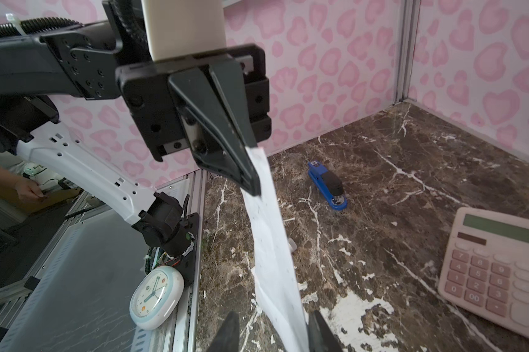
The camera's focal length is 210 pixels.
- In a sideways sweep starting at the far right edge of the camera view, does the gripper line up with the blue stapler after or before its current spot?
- before
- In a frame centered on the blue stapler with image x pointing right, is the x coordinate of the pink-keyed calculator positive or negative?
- positive
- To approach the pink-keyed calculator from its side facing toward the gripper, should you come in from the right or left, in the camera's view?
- left
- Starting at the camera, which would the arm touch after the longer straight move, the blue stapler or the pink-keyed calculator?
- the blue stapler
